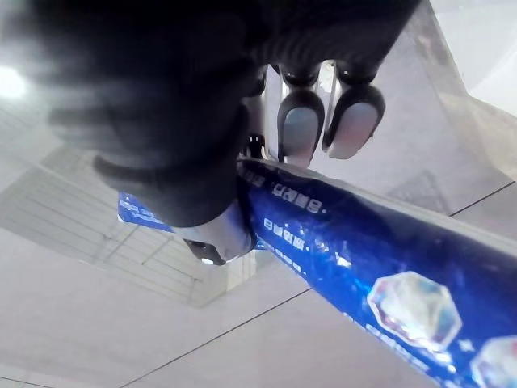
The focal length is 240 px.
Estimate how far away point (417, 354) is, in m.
0.066
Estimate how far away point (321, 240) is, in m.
0.075
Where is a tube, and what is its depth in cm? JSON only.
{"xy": [355, 242], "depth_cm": 7.0}
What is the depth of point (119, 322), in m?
0.612
